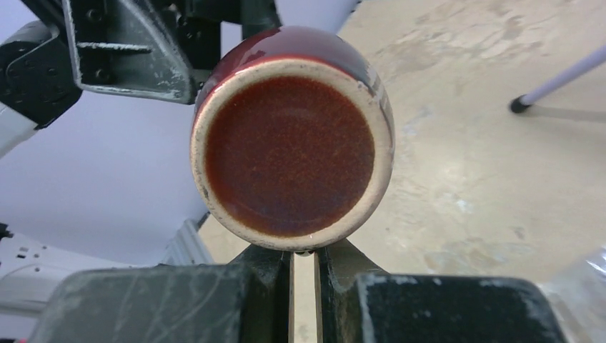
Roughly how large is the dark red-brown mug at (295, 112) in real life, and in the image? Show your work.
True size: about 6.0 cm
Edges: (282, 249), (304, 27)
Size in the image = sqrt((304 - 282)^2 + (249 - 27)^2) = 223 px
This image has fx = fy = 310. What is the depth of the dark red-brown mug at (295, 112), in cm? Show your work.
Depth = focal length * true size / size in the image = 310 * 6.0 / 223 = 8.3 cm
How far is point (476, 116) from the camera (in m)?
0.436
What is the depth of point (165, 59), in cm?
14.2
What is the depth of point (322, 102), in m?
0.071
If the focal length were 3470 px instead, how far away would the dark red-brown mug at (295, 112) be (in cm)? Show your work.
Depth = focal length * true size / size in the image = 3470 * 6.0 / 223 = 93.4 cm
